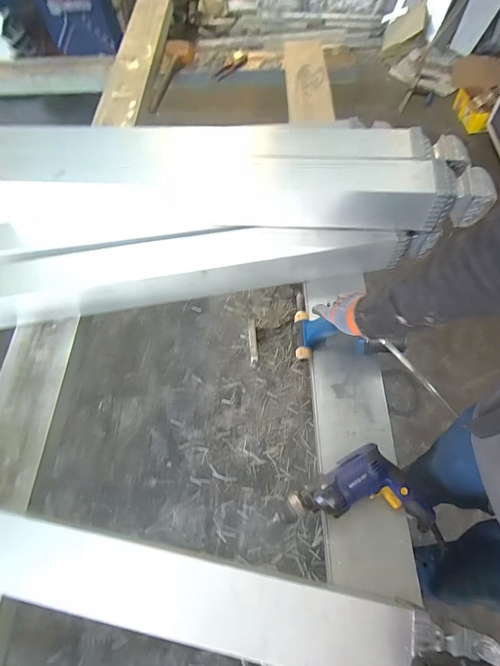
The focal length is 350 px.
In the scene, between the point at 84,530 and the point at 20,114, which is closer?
the point at 84,530

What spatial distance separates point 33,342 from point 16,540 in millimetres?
459

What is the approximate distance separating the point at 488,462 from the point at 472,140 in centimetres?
227.7

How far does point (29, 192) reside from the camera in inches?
33.86

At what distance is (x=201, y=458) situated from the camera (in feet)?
4.255

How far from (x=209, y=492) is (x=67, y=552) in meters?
0.748

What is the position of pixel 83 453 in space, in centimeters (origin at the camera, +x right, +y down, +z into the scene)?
(-63.5, 47.8, 138.6)

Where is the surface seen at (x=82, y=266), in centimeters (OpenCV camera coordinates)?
(-36.1, -13.8, 81.9)

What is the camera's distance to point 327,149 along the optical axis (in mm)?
786

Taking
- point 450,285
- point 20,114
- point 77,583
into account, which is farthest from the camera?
point 20,114

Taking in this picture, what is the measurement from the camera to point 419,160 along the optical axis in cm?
75.4

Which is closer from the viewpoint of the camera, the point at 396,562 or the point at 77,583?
the point at 77,583

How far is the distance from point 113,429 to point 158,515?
1.266 ft

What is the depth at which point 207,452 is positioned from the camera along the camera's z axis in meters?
1.303

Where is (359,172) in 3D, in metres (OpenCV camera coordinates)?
(0.236, -0.334, 0.765)

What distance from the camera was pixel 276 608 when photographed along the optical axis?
1.533 ft

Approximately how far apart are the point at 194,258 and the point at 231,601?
2.095 feet

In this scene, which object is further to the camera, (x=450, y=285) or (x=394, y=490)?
(x=394, y=490)

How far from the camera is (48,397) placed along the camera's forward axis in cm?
79.9

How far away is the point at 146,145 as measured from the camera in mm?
843

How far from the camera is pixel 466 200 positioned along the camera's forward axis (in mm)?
719

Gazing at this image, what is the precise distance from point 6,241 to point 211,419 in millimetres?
833

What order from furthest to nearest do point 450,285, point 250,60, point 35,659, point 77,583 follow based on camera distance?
point 250,60, point 35,659, point 77,583, point 450,285
